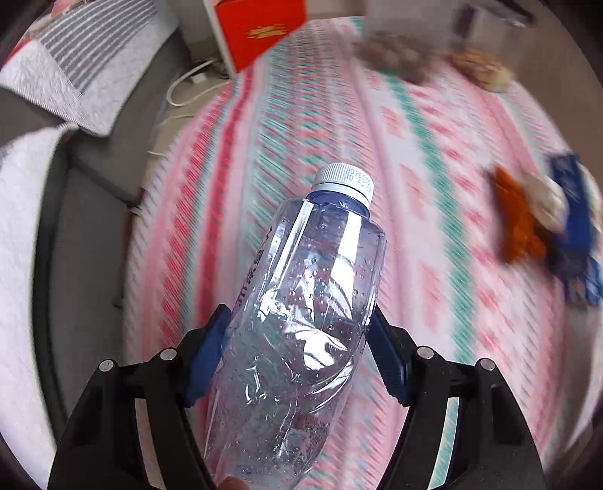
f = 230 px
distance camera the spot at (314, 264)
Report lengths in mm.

88mm.

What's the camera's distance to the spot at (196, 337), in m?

0.080m.

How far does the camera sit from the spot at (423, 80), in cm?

17.3cm.

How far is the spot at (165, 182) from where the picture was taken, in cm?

16.9cm.

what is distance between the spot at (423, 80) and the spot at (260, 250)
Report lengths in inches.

9.9in.

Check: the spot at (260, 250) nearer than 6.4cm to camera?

No.

